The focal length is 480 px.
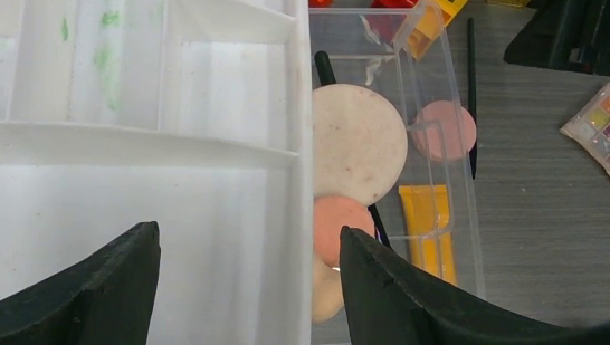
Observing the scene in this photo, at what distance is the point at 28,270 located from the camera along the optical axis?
0.630ft

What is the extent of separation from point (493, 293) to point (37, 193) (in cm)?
37.1

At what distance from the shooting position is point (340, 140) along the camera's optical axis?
0.333m

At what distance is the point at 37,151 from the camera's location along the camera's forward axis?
0.184 meters

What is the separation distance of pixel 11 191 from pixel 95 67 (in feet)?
0.223

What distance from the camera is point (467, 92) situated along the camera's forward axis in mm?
474

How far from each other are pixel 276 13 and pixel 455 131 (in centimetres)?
27.5

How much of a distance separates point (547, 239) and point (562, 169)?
0.068 metres

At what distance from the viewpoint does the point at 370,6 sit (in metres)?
0.452

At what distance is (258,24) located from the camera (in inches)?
8.63

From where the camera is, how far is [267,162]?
0.207m

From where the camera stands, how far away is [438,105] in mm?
448

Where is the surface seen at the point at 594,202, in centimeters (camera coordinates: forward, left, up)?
(46.2, -26.1, -2.8)

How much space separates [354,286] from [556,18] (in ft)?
1.054

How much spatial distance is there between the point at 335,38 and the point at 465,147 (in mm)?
157

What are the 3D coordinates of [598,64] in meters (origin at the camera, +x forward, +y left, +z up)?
(0.343, -0.195, 0.072)

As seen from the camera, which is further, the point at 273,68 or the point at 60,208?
the point at 273,68

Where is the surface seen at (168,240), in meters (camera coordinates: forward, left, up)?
(0.203, 0.059, -0.029)

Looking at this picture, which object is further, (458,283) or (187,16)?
(458,283)

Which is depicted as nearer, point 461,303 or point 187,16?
point 461,303

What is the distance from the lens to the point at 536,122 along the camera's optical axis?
47.4cm

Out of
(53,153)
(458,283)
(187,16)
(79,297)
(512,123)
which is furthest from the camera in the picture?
(512,123)

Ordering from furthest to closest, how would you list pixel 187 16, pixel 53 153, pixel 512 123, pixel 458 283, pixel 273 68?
pixel 512 123 → pixel 458 283 → pixel 273 68 → pixel 187 16 → pixel 53 153
